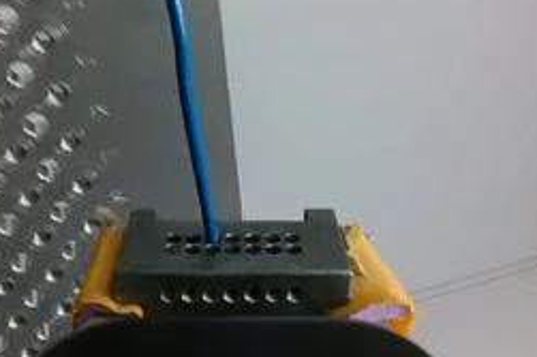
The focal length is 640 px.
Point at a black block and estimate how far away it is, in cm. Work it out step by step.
Position in the image: (236, 257)
Edges: (118, 262), (349, 262)
Size in pixels = 349 - 118 = 231 px
Actual size ~ 3.9 cm
Depth = focal length * actual size / size in pixels = 640 * 3.9 / 231 = 10.8 cm
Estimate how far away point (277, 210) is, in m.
1.168
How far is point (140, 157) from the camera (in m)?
0.249
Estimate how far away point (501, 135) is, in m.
1.214
